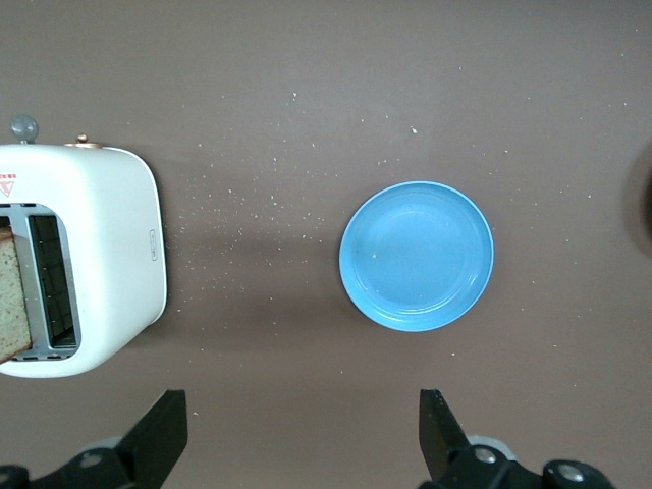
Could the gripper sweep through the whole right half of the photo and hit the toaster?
no

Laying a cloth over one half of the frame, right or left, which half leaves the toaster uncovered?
right

